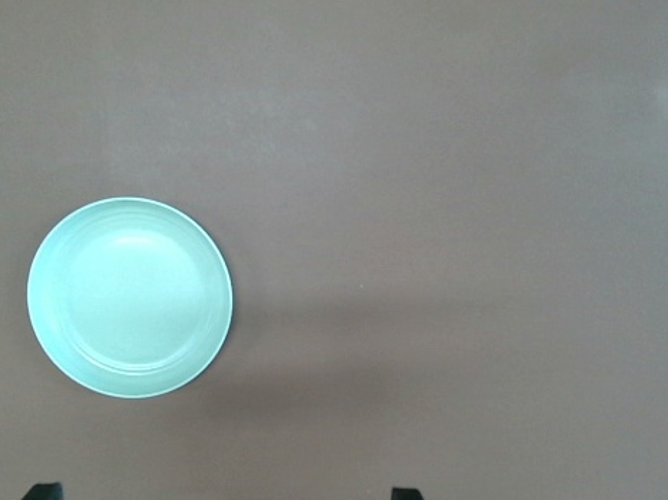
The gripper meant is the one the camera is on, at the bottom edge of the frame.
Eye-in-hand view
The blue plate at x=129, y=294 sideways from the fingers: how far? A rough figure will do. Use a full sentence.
The lateral shift required before the jaws line up with the blue plate is 0.13 m to the left.
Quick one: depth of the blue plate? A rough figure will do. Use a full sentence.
Seen from the camera, the blue plate lies at a depth of 0.56 m.
